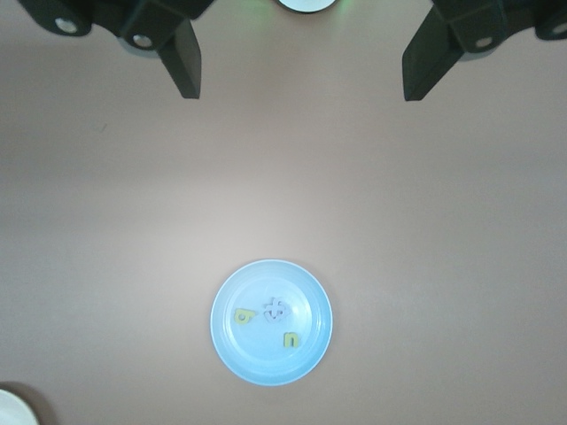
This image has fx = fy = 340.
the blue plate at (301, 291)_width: 200 mm
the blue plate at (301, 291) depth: 581 mm
